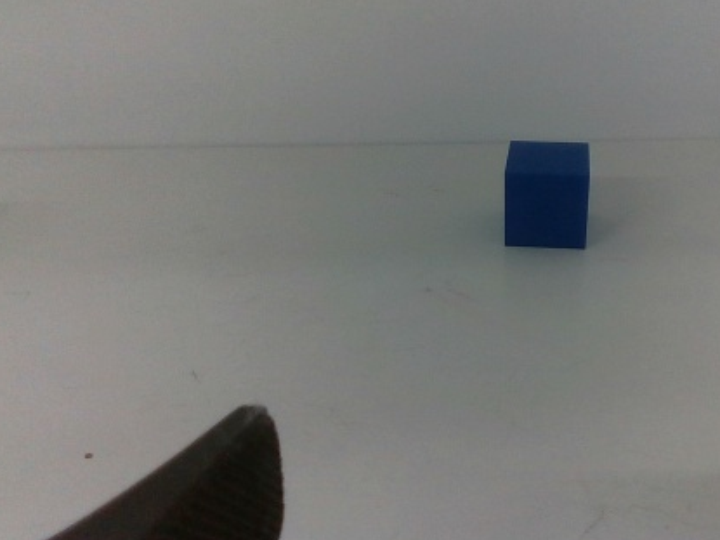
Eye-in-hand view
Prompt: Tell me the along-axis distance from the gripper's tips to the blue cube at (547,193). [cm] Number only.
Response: 35.1

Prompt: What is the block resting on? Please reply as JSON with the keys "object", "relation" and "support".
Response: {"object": "block", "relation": "on", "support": "pale flat surface"}

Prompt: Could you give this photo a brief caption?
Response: Blue block on a white surface

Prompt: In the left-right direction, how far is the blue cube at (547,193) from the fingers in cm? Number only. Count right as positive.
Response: +3.5

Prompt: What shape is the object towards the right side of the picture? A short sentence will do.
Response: It is shaped like a cube.

